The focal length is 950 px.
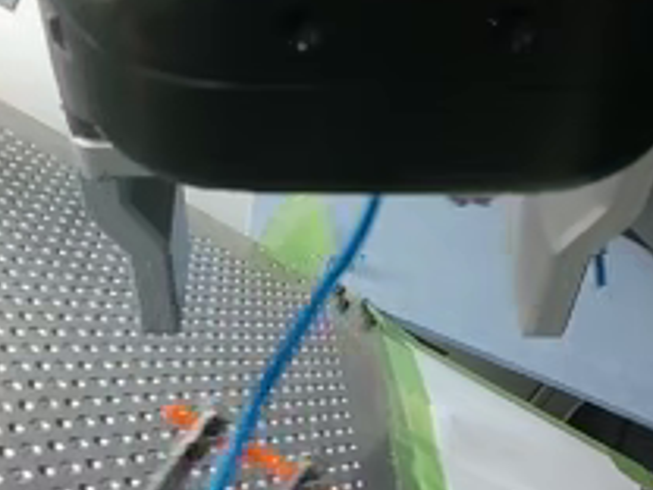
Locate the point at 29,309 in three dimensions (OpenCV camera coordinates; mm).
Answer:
(-167, 36, 530)

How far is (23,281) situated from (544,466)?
0.468 m

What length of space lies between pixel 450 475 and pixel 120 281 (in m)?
0.266

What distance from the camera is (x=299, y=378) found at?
25.89 inches

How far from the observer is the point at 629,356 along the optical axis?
106.6cm

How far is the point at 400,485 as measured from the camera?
23.87 inches

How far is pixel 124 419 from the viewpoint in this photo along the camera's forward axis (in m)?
0.491

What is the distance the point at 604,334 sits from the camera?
1.084 m

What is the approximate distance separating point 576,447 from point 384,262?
0.258 metres

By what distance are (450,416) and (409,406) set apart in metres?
0.056

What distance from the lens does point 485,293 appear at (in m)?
1.032

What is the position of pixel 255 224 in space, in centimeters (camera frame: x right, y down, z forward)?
(-6.9, -2.0, 93.1)

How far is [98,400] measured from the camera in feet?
1.610

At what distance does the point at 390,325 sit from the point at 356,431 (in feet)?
0.804

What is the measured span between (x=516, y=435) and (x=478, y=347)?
4.75 inches

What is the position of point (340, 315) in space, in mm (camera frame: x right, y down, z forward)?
(12, 61, 817)

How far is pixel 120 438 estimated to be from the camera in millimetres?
475

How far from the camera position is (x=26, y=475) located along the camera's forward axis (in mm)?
410
